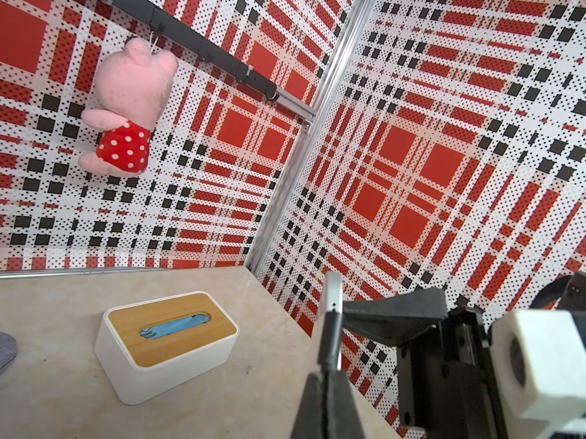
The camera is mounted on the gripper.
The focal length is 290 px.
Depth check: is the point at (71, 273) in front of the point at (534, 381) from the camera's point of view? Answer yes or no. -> No
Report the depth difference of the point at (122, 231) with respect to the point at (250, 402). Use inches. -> Roughly 7.3 inches
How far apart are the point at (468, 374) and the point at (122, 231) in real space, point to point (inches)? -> Roughly 27.5 inches
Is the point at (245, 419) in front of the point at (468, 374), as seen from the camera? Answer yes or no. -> No
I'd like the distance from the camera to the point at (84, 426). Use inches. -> Roughly 14.9 inches
